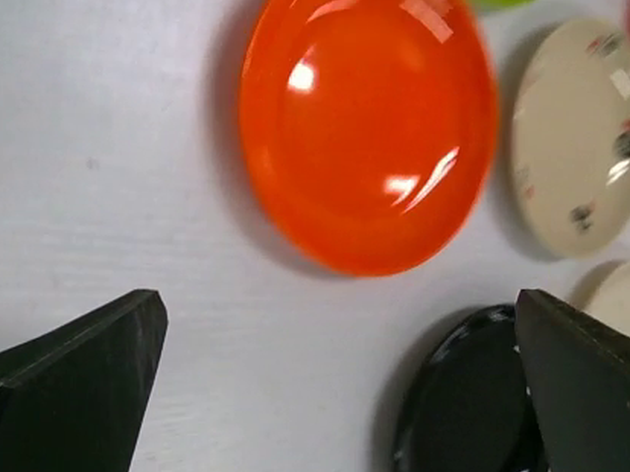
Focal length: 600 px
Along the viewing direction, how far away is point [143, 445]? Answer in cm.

It's 24.5 centimeters away.

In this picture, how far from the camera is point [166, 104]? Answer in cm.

23.4 centimeters, roughly.

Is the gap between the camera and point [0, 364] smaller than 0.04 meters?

no

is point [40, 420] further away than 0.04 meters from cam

yes

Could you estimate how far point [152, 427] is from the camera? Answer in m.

It's roughly 0.246 meters from the lens.

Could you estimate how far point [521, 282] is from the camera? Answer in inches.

Approximately 14.4 inches.

